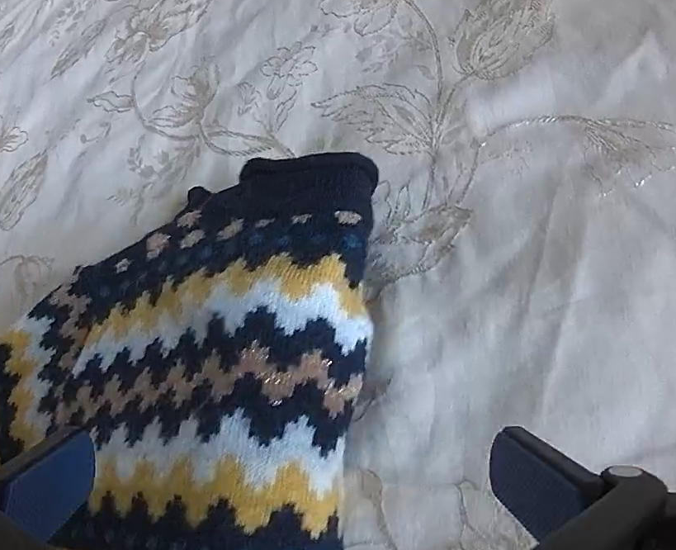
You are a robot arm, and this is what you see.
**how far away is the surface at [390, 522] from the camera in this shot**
The surface at [390, 522] sits 18.2 cm from the camera.

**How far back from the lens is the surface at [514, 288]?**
The camera is separated from the surface at [514, 288] by 19.8 cm.

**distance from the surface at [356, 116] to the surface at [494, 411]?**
The surface at [356, 116] and the surface at [494, 411] sit about 14.3 cm from each other.

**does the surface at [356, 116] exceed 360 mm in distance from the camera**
no

